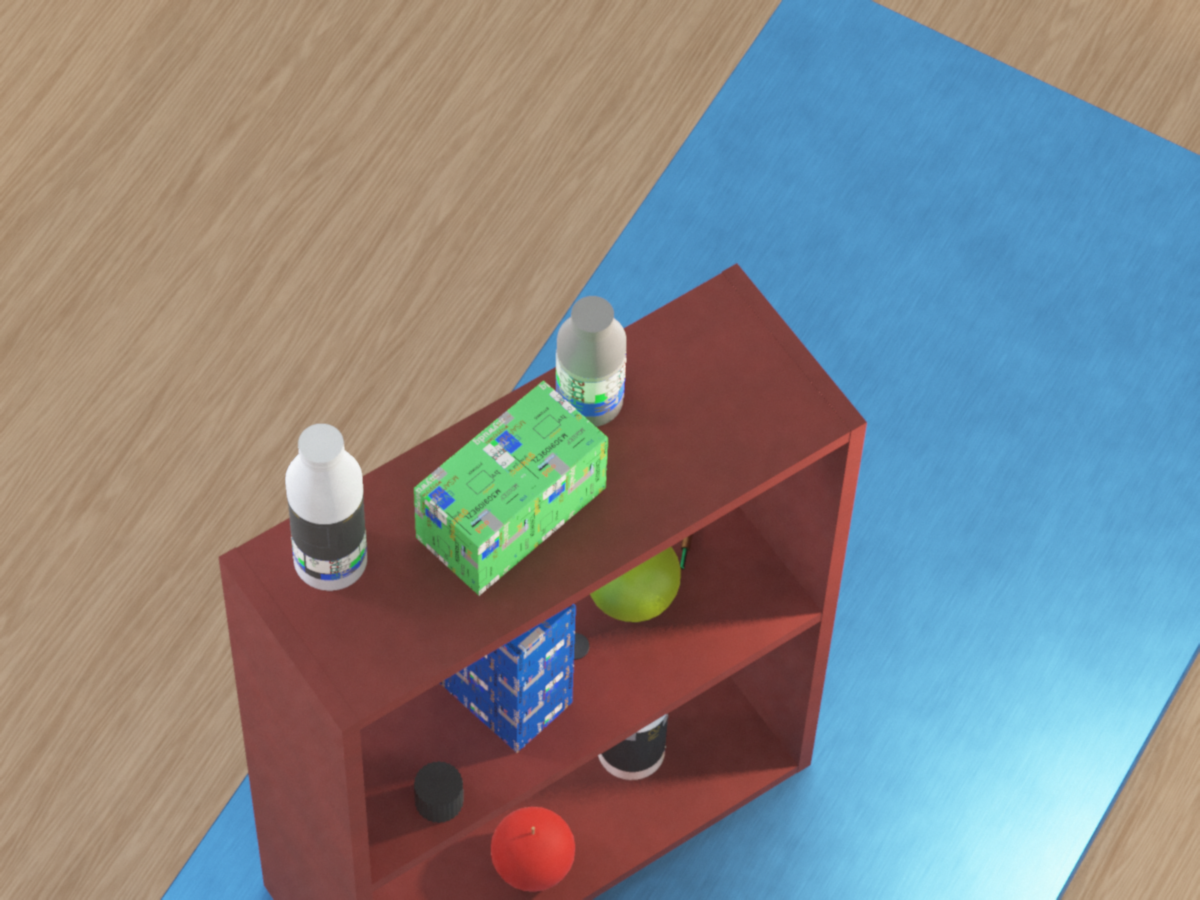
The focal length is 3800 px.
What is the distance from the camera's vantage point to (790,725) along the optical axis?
10.475ft

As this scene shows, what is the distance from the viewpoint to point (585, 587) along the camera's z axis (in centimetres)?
267.0

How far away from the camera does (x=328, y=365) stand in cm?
422.1

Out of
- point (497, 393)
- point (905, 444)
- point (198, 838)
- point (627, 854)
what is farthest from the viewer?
point (497, 393)

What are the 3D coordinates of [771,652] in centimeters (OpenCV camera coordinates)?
(14.2, 16.7, 314.0)

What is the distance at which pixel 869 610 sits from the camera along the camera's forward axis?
3320mm

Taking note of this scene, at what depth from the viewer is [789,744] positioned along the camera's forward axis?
3220 mm

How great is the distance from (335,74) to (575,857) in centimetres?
148.7

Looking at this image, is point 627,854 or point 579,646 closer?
point 579,646

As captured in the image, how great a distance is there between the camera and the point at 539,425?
265.0 centimetres

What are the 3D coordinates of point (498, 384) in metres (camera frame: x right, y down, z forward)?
(-0.112, -0.073, 4.213)

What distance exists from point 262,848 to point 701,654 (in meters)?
0.413

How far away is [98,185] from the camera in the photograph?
433.3 centimetres

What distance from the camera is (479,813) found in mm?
2891

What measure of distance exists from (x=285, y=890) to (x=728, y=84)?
0.940 meters

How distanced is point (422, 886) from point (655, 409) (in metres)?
0.607

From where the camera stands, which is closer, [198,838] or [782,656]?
[782,656]
